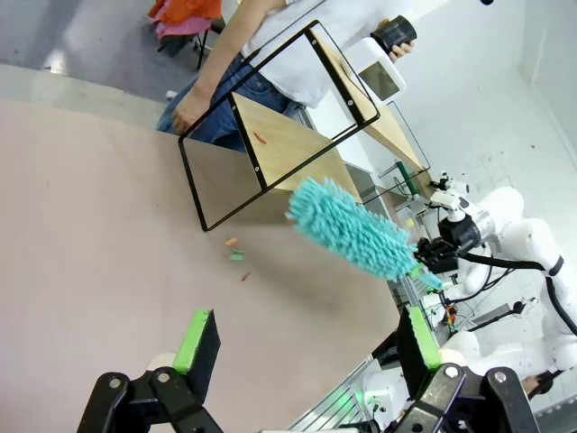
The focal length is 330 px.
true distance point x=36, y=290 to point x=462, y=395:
16 in.
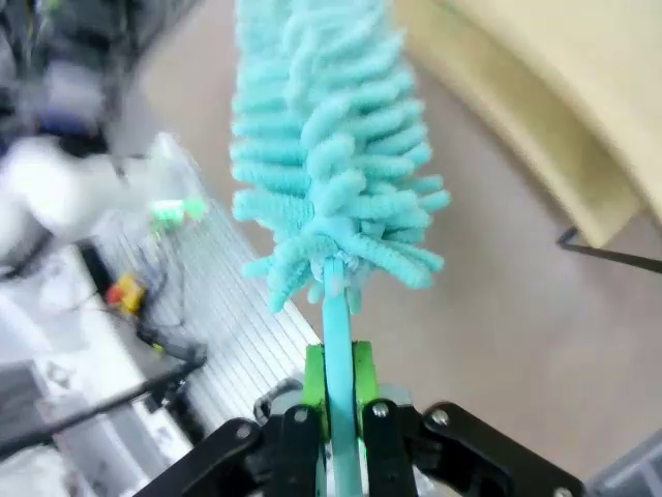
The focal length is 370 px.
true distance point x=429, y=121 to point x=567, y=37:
14 in.
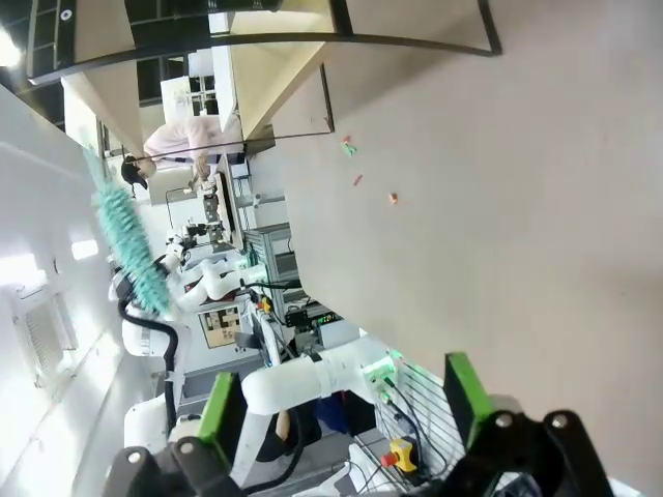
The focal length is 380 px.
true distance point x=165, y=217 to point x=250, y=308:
128 in.
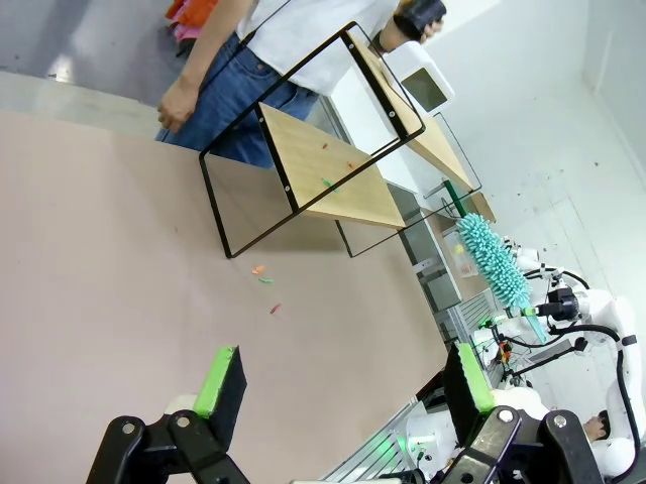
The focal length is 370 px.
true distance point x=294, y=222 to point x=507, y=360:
82 in.
